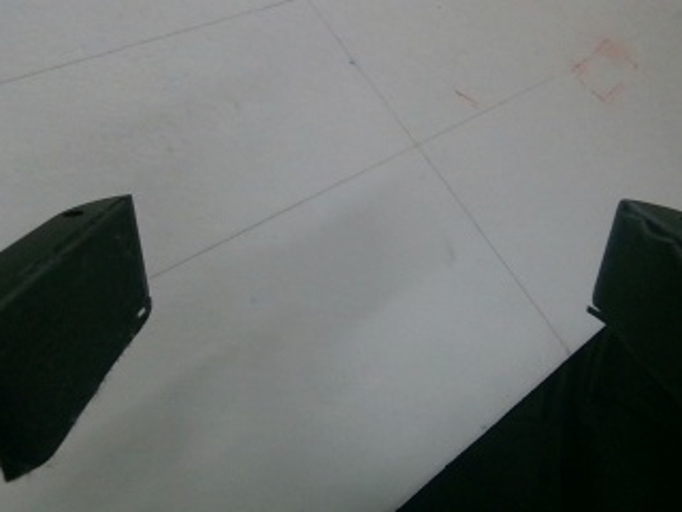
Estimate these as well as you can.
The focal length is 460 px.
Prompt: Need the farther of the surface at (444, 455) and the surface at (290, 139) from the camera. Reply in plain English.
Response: The surface at (290, 139).

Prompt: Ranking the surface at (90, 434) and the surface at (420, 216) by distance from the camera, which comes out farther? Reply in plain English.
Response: The surface at (420, 216) is further away.

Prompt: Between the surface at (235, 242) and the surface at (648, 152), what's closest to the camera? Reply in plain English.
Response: It's the surface at (235, 242).

